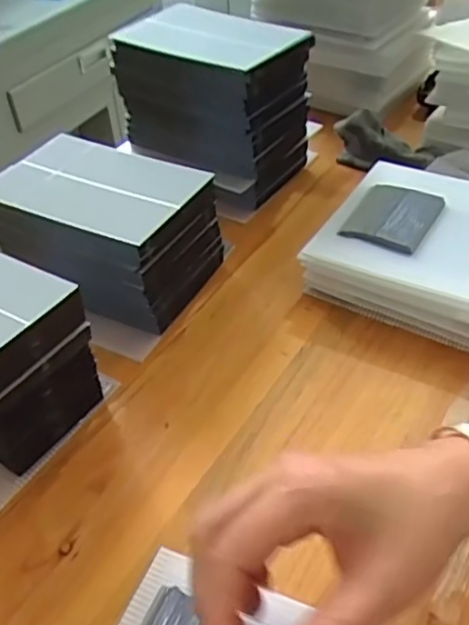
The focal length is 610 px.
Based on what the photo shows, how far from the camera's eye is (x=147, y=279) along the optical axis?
0.457m

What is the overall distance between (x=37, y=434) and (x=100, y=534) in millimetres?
76

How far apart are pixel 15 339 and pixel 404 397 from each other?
0.859 ft

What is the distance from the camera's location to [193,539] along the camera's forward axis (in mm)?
270

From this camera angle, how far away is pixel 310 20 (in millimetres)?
696

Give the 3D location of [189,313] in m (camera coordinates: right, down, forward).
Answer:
(-0.038, 0.001, 0.518)

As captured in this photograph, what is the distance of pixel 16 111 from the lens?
4.057 feet

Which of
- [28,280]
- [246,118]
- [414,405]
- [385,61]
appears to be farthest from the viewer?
[385,61]

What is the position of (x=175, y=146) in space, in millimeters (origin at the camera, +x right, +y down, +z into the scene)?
(-59, -166, 616)

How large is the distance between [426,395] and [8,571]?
0.291 m

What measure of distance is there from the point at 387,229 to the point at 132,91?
0.941 ft

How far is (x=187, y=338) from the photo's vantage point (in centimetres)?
48.4

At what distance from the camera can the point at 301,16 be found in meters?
0.698

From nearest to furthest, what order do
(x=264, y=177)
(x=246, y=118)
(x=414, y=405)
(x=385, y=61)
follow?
1. (x=414, y=405)
2. (x=246, y=118)
3. (x=264, y=177)
4. (x=385, y=61)

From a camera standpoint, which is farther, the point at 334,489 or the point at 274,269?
the point at 274,269

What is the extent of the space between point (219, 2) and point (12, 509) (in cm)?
210.5

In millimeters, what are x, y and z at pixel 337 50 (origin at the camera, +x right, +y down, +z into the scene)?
(116, -294, 687)

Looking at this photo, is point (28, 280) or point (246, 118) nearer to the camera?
point (28, 280)

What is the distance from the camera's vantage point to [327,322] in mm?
495

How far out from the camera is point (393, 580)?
0.230 m

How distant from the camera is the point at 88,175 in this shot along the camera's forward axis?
0.497m

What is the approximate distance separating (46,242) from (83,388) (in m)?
0.130

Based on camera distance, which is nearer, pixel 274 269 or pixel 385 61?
pixel 274 269
